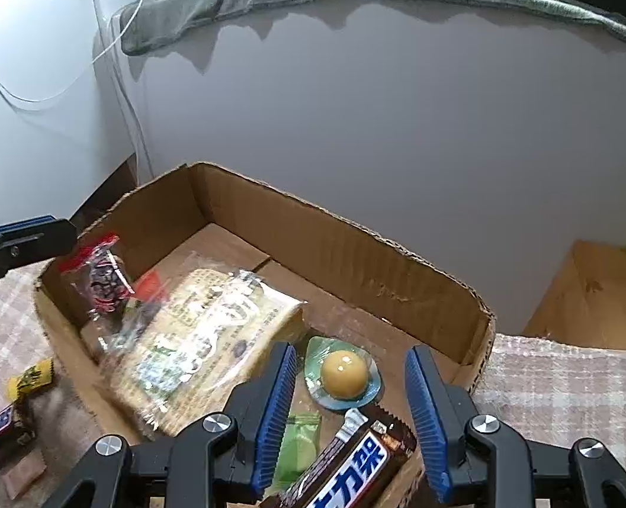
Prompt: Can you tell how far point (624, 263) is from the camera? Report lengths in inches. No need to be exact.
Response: 21 inches.

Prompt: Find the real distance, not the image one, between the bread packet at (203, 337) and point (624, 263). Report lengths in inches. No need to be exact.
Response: 30 inches.

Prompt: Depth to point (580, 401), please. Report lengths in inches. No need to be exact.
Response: 7 inches.

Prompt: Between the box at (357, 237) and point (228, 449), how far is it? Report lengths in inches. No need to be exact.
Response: 6 inches.

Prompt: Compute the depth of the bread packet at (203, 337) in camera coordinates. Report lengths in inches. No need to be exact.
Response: 8 inches.

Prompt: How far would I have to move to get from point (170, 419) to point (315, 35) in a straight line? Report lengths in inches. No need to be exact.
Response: 21 inches.

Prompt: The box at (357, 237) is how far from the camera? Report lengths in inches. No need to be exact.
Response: 8 inches.

